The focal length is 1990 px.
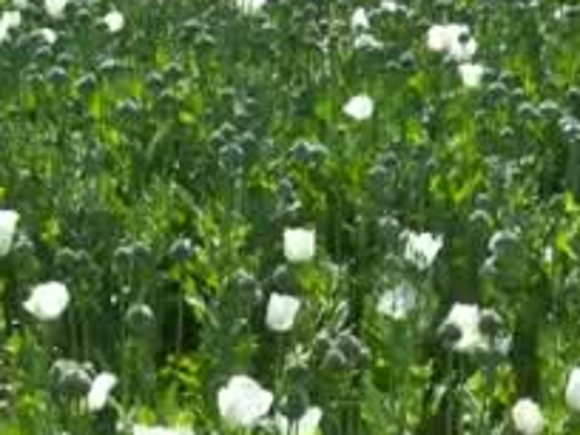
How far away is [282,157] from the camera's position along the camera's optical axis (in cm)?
684

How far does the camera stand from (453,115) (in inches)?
281

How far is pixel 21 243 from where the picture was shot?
221 inches

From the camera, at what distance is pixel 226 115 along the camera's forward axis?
23.6ft

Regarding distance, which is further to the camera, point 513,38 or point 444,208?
point 513,38

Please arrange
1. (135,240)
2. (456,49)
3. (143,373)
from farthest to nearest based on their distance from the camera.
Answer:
(456,49)
(135,240)
(143,373)

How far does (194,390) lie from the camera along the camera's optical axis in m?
5.47

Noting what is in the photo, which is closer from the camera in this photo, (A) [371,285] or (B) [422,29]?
(A) [371,285]

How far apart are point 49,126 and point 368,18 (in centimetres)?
201

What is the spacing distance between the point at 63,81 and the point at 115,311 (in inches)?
62.9

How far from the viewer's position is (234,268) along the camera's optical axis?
6.05 meters

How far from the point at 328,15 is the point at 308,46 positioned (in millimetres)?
1043

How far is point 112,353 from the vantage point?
600 cm

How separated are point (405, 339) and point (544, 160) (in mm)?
2289

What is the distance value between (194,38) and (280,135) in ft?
4.06

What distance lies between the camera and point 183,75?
7.64 m

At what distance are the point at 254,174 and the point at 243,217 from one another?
1.32 feet

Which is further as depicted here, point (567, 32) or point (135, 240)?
point (567, 32)

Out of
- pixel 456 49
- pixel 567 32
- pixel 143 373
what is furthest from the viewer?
pixel 567 32

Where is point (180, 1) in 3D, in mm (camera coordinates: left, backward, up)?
(506, -9161, 998)

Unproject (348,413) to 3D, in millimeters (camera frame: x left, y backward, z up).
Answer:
(-145, -4960, -489)

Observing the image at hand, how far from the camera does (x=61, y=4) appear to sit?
835cm

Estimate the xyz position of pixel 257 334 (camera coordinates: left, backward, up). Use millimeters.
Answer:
(99, -5988, -352)
